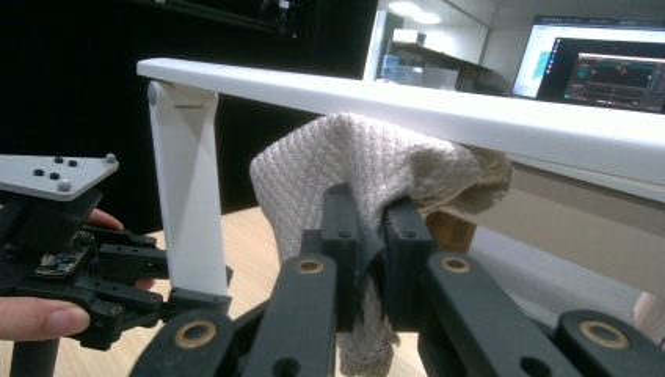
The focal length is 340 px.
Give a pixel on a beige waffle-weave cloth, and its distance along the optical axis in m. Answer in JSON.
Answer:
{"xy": [369, 172], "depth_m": 0.090}

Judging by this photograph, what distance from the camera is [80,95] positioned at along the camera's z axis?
94.9 cm

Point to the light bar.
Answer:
(438,110)

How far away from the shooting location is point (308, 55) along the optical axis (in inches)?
58.15

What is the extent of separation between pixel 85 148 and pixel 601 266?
6.315 feet

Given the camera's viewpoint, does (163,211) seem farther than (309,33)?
No

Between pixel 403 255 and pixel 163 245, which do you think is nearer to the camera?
pixel 403 255

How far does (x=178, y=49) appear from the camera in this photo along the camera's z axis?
1.123 metres

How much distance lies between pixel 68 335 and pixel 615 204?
5.537ft

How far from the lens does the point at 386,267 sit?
0.080 meters

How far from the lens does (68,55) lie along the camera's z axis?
906 millimetres

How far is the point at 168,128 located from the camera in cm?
19.9

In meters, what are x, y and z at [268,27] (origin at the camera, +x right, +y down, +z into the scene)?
(-0.250, -0.639, 1.351)

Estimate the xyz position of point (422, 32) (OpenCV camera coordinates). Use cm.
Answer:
(112.8, -194.1, 422.6)

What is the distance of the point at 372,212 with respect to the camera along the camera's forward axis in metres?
0.087

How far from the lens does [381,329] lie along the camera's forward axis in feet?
0.286

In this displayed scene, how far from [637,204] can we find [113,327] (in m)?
1.672

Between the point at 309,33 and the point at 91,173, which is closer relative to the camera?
the point at 91,173

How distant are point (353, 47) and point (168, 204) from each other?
1436 mm
